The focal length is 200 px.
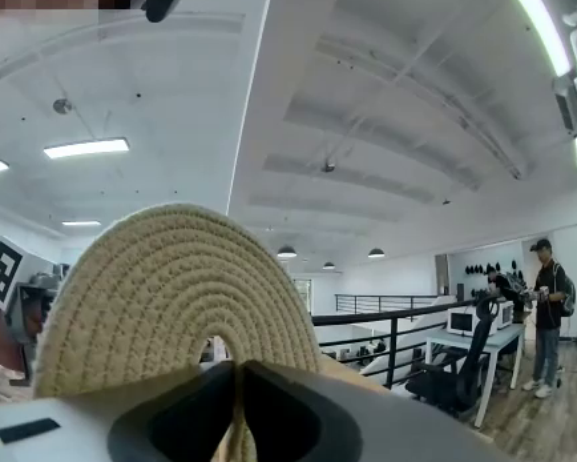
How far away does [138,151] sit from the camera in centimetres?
299.8

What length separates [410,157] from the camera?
3593 millimetres

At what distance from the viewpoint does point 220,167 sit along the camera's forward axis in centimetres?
398.3

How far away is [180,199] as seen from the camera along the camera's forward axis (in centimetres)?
501.0

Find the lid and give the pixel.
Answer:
(176, 300)

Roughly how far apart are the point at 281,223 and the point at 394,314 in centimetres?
515.0

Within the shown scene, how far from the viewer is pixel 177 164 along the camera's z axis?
3.654 metres

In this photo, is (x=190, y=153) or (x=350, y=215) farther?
(x=350, y=215)

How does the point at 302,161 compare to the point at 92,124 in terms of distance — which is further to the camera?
the point at 302,161

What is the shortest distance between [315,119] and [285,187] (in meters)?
2.220

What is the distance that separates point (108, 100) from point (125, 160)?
154.4cm

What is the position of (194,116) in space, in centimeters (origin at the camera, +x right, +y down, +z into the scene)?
(-129.7, -176.9, 265.3)

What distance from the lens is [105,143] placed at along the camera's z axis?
64.17 inches

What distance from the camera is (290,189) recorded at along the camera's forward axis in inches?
202.43

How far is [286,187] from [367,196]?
2.297 meters

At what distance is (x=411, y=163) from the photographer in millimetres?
4136

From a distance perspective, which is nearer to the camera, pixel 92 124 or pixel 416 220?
pixel 92 124

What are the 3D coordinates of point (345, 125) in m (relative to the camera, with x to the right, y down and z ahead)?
(0.913, -1.627, 3.087)
